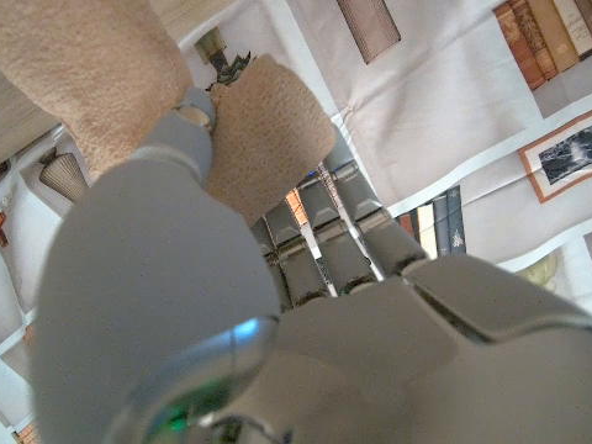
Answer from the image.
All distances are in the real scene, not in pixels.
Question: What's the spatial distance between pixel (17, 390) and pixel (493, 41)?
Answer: 1089 mm.

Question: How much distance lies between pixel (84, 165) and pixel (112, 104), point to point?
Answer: 437 mm.

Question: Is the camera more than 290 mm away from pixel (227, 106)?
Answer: No.

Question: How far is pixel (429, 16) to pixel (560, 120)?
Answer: 202 mm.

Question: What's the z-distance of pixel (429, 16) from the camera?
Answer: 368 mm.

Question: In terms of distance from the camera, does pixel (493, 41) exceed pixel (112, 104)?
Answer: Yes.

